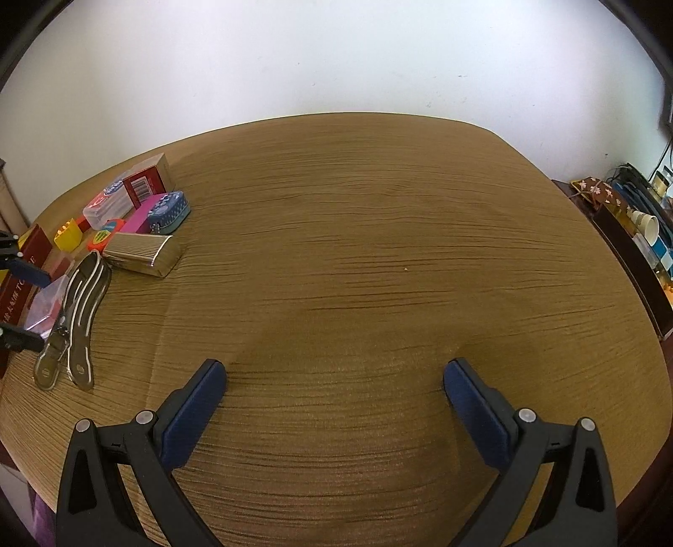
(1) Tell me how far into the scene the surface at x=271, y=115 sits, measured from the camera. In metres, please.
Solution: about 0.39 m
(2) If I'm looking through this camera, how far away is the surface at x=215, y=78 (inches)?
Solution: about 12 in
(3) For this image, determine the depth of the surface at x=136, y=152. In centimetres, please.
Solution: about 39 cm
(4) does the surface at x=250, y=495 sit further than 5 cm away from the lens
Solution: yep
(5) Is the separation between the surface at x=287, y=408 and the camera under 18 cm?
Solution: yep
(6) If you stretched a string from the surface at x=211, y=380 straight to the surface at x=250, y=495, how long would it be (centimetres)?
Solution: about 5 cm
